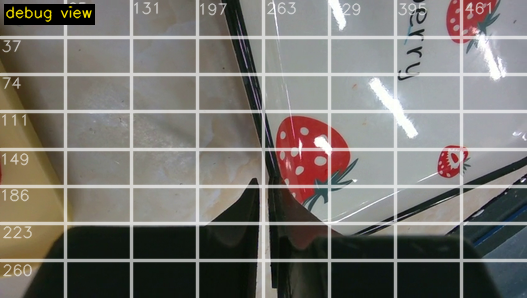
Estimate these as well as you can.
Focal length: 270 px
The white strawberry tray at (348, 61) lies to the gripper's right.
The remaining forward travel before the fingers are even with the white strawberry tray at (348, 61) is 5 centimetres.
